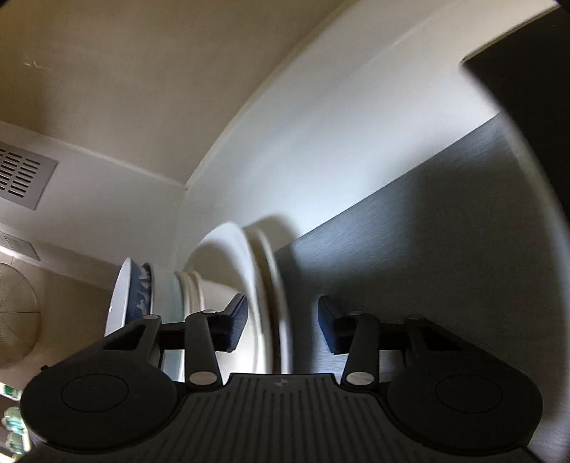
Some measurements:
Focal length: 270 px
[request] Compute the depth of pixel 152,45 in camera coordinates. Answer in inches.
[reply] 7.8 in from the camera.
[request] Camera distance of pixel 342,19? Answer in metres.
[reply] Its depth is about 0.180 m.
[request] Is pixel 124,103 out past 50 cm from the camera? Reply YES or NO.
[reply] NO
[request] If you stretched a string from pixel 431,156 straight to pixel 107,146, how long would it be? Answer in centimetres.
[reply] My estimate is 40.1 cm.
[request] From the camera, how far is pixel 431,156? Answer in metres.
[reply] Pixel 431,156 sits about 0.123 m away.
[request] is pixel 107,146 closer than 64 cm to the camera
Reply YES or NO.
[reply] YES
